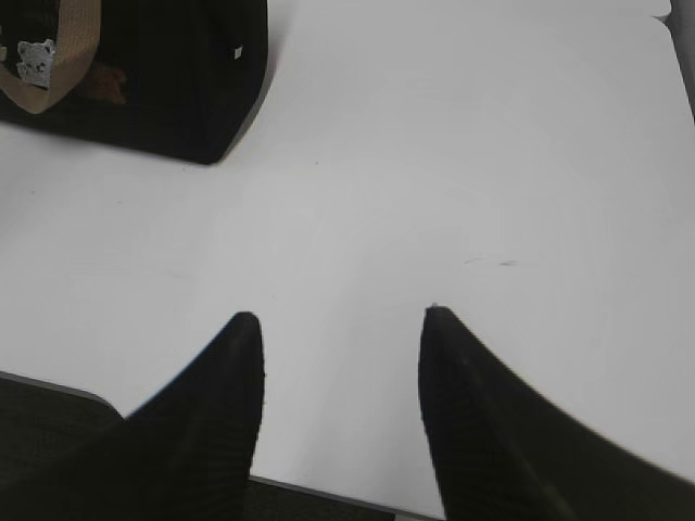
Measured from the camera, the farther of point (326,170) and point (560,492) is point (326,170).
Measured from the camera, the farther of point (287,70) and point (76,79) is point (287,70).
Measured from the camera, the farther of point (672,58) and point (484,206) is point (672,58).
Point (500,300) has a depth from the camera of 38.5 centimeters.
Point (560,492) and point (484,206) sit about 38.9 centimeters from each other.
